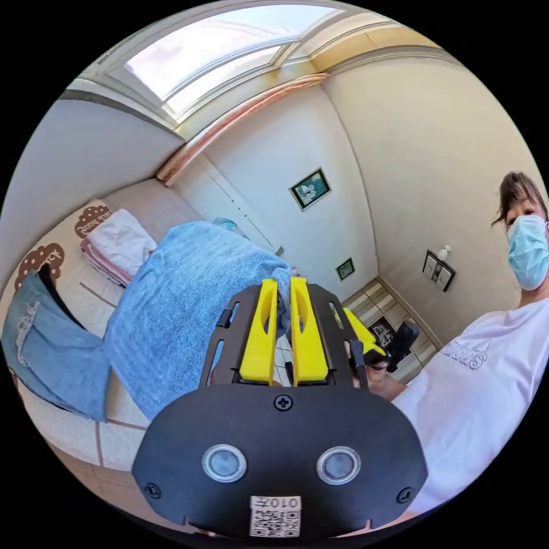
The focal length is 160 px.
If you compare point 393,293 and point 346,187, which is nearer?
point 346,187

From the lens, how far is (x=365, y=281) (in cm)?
503.7

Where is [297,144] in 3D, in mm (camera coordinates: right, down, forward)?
(329, -2132, 2003)

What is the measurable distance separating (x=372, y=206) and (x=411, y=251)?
135.9cm

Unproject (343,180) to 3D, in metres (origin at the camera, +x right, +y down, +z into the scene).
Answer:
(1.328, -1.931, 2.640)

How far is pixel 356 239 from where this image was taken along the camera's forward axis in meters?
3.711

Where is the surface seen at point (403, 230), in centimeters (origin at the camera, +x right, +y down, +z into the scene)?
(268.5, -101.7, 266.9)

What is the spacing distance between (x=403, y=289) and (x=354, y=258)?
200.1 cm

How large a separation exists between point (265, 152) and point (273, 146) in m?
0.158

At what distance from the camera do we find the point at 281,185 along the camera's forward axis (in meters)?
2.390

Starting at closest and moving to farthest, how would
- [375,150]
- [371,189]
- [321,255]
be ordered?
[375,150]
[371,189]
[321,255]

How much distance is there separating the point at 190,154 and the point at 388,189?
326.3 centimetres

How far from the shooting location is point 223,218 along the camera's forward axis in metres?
2.393

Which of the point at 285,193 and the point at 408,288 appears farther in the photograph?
the point at 408,288

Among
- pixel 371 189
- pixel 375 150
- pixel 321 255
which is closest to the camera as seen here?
pixel 375 150

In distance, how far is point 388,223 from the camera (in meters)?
2.990

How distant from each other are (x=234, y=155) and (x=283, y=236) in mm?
1677

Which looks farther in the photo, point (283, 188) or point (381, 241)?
point (381, 241)

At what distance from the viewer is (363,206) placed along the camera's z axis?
3.168m

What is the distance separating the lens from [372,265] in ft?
15.255

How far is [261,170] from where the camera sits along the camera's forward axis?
2139 mm

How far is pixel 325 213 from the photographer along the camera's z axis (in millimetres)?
2995

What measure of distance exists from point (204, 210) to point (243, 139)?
1233mm
